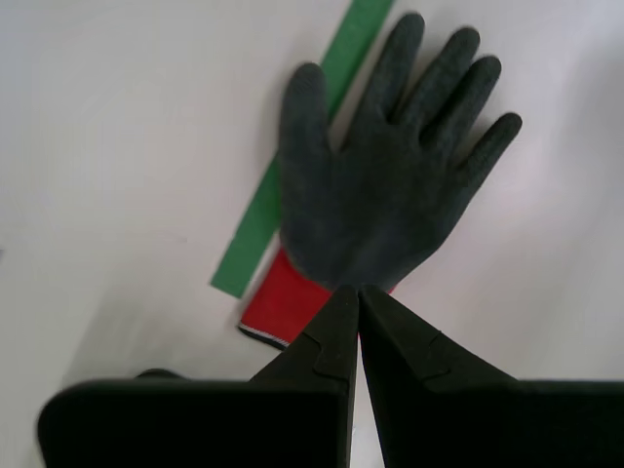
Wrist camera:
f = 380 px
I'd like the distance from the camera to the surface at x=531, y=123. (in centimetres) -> Estimated at 26.1 cm.
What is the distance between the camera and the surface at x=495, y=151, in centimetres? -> Its depth is about 24.1 cm.
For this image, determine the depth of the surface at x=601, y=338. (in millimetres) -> That's 292 mm.
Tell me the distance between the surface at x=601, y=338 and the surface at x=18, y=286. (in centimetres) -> Around 42.8 cm.
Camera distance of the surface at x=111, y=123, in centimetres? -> It's roughly 24.5 cm from the lens.
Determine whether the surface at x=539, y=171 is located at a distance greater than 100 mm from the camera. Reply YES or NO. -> YES
